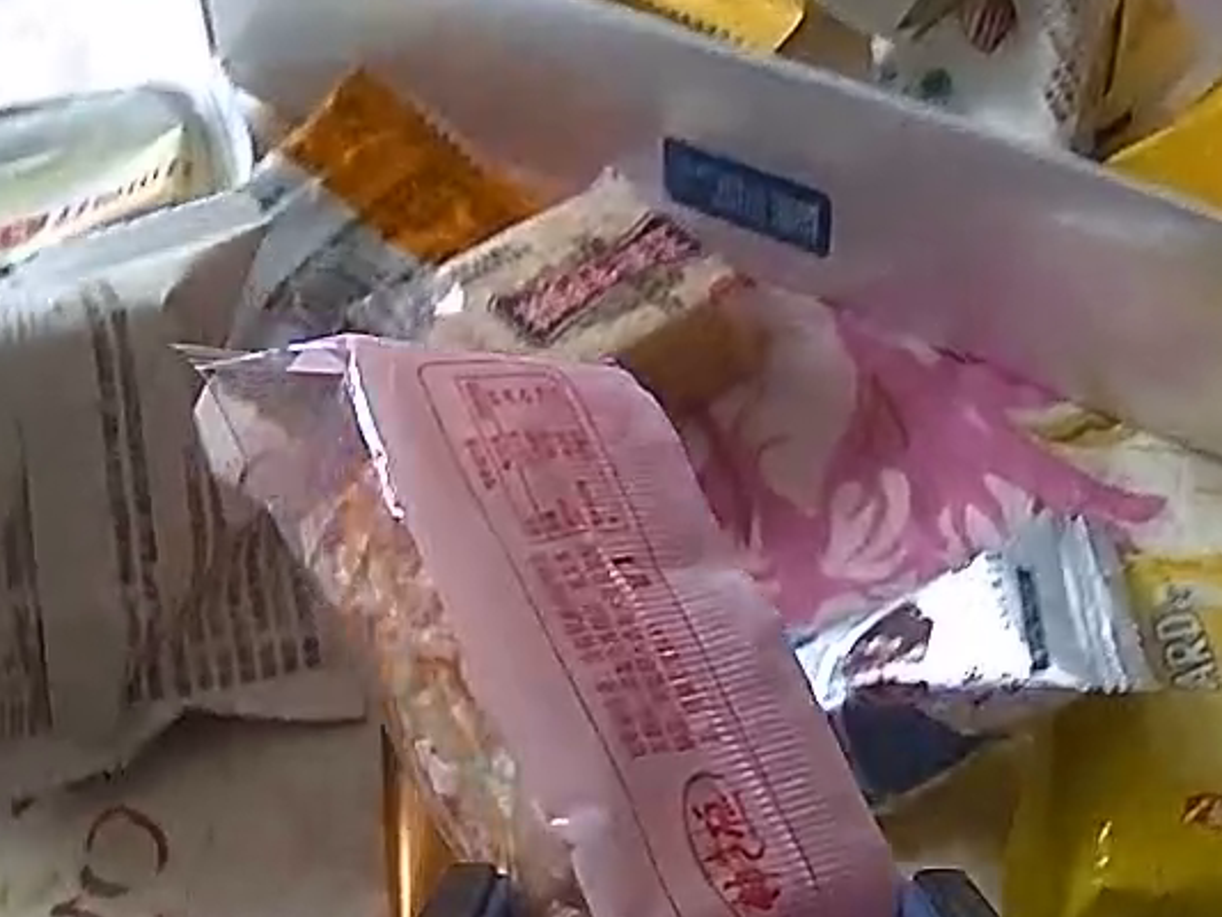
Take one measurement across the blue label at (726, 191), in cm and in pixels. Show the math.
Real size ≈ 3.1 cm
Edges: (664, 169), (830, 228)
Apparent size = √((830 − 664)² + (228 − 169)²) = 176 px
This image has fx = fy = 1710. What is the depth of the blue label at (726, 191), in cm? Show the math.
Depth = focal length × real size ÷ apparent size = 1710 × 3.1 ÷ 176 = 30.1 cm
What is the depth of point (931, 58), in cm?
29.4
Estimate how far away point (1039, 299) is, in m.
0.268
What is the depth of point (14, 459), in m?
0.209
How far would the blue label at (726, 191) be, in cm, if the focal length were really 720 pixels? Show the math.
Depth = focal length × real size ÷ apparent size = 720 × 3.1 ÷ 176 = 12.7 cm
